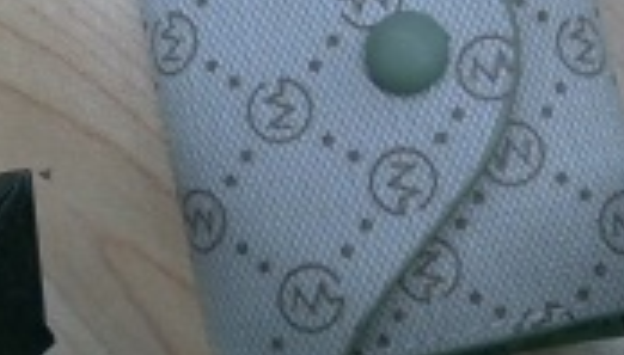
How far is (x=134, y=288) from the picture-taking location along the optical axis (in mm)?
123

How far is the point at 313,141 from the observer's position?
0.329ft

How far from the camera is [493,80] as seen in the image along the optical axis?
100 mm

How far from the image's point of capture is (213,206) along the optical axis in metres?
0.103

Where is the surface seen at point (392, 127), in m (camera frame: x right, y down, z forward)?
(0.010, -0.006, 0.100)

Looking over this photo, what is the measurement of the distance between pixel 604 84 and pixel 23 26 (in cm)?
9.0

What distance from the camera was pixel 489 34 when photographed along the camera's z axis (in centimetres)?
9.9

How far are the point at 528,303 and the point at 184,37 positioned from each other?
58mm

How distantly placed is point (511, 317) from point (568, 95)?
31 mm

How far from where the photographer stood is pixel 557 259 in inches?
4.13

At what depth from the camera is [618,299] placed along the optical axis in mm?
106

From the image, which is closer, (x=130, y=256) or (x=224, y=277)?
(x=224, y=277)

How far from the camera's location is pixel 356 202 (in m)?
0.100

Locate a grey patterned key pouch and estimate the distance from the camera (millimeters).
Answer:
(360,55), 100 millimeters

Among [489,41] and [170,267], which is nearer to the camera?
[489,41]

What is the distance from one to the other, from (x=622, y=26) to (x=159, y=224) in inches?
3.17

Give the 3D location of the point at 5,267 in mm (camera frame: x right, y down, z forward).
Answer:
(-34, 10, 84)
